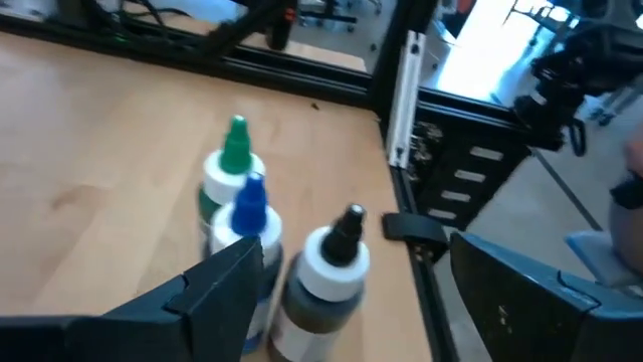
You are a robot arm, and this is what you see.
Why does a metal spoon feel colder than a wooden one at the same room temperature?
Metal conducts heat away from your hand faster than wood does.
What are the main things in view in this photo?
Three bottles, tabletop, black frame, gripper jaws, drawers
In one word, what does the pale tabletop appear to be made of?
Wood
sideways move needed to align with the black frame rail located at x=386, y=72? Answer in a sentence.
The sideways correction needed to align the end effector with the black frame rail located at x=386, y=72 is 6.5 cm right.
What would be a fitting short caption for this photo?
Gripper reaching toward capped bottles
